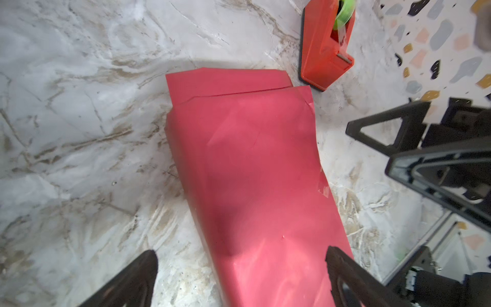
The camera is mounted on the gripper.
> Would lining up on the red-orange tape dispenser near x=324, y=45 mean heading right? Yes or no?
yes
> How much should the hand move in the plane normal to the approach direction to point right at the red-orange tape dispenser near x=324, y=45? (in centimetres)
To line the gripper up with the red-orange tape dispenser near x=324, y=45 in its own frame, it should move 13.3 cm to the right and 12.0 cm up.
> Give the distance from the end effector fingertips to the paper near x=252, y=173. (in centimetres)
Distance from the claw tips to the paper near x=252, y=173 is estimated at 7.1 cm.
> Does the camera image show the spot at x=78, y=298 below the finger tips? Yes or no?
Yes.
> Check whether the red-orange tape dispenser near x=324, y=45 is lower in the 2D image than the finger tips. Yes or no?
No.
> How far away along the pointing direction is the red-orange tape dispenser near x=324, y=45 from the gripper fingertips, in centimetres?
Projected onto the approach axis, the distance from the fingertips to the red-orange tape dispenser near x=324, y=45 comes to 25.6 cm.
